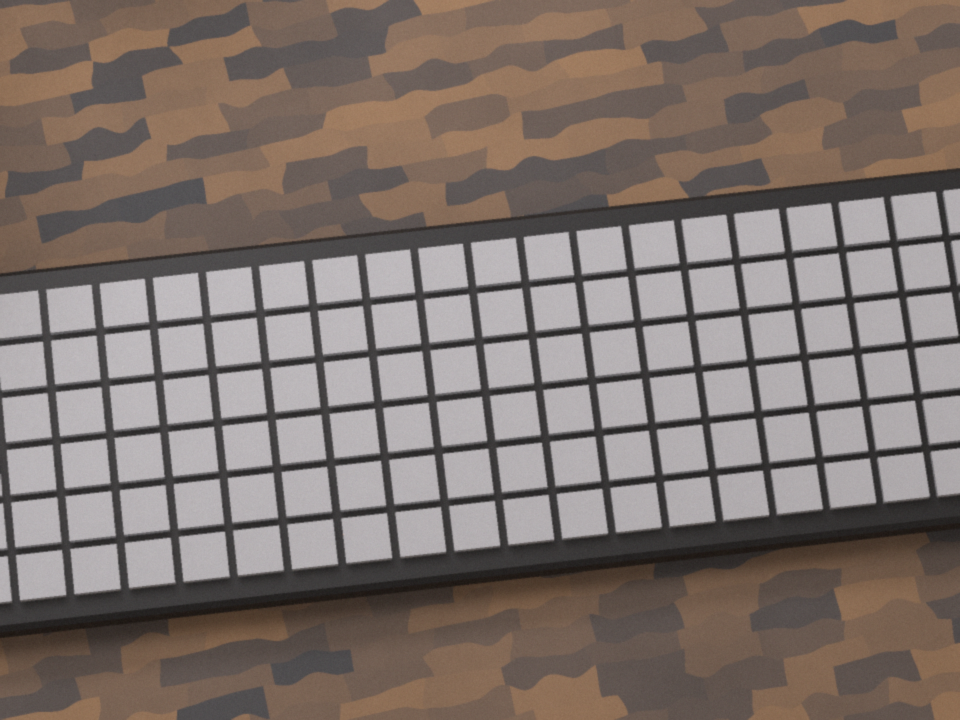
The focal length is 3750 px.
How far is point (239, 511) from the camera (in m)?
1.313
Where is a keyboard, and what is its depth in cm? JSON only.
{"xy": [479, 402], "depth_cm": 132.5}
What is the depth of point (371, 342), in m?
1.333
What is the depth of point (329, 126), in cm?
136.9
